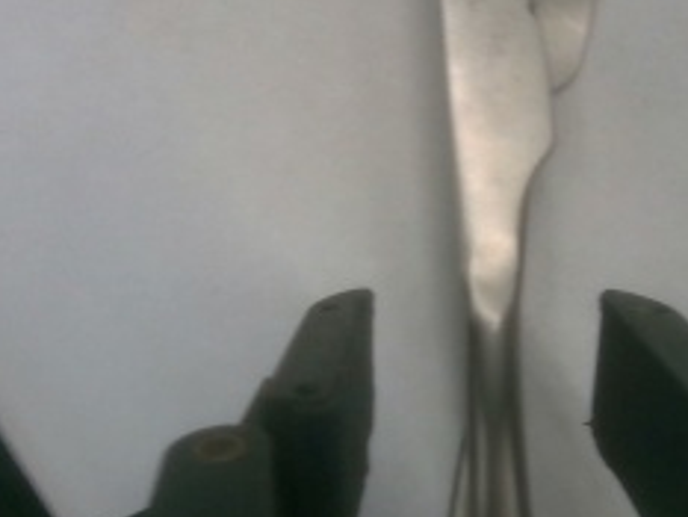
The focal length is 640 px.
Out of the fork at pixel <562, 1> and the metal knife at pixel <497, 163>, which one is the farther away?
The fork
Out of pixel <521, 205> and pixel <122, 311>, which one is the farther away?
Pixel <122, 311>
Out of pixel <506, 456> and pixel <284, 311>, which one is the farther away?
Pixel <284, 311>
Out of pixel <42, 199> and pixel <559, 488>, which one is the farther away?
Pixel <42, 199>
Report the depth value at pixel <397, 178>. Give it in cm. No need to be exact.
14 cm
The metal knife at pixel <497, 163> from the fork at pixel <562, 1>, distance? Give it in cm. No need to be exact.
5 cm
